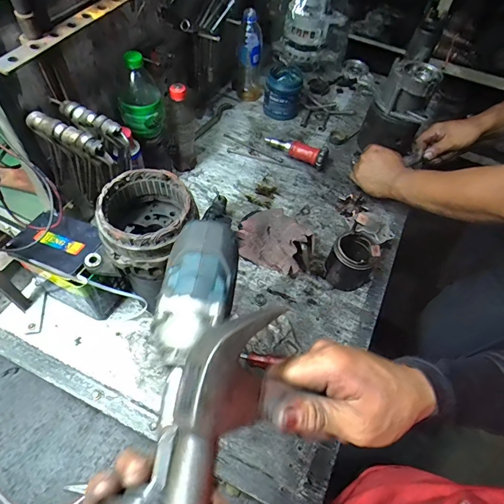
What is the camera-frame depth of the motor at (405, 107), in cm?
82.5
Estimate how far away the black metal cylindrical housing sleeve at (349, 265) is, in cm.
66.0
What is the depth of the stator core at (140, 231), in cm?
48.8
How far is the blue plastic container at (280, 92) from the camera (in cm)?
92.7
